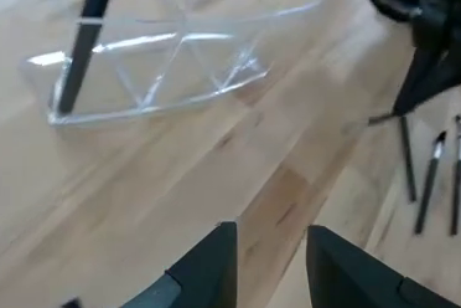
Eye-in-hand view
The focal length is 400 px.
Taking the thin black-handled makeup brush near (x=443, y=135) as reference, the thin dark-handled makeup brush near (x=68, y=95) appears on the left side in the photo.
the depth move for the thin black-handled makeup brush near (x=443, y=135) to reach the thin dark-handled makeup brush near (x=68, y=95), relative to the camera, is closer
